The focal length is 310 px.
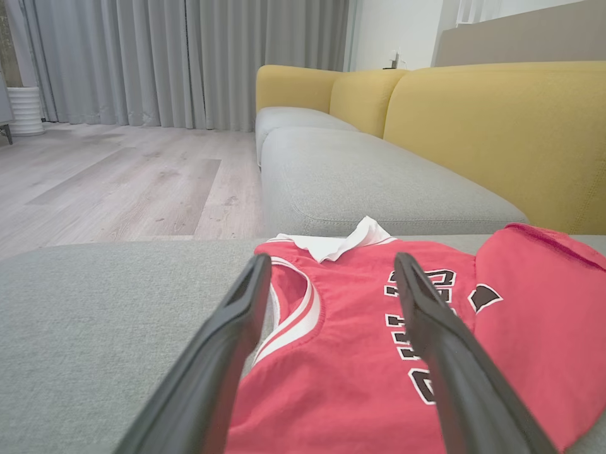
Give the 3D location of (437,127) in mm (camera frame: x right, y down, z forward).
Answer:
(489, -363, 1095)

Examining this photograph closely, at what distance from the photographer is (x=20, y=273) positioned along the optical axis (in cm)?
30.7

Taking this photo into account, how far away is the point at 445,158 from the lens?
3.393 feet

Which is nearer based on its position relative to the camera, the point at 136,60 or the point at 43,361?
the point at 43,361

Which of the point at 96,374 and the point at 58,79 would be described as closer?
the point at 96,374

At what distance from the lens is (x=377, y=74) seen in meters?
1.723

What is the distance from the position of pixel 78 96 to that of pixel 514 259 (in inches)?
151.40

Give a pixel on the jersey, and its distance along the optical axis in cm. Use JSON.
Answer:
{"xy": [338, 378], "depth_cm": 17.4}

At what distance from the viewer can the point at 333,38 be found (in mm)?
3228

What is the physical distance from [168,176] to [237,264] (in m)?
1.682

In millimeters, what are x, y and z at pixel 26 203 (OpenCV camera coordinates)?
(-1144, -95, 1349)

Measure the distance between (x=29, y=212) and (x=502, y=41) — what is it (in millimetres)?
2010

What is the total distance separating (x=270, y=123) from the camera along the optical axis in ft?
5.832

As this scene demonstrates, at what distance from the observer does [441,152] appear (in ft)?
3.476

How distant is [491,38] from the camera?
1.241m

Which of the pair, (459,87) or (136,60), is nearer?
(459,87)

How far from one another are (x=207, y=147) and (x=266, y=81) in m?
0.721

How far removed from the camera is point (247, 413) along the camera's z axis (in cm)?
14.7

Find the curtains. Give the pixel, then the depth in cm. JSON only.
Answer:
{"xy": [180, 57], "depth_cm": 308.8}
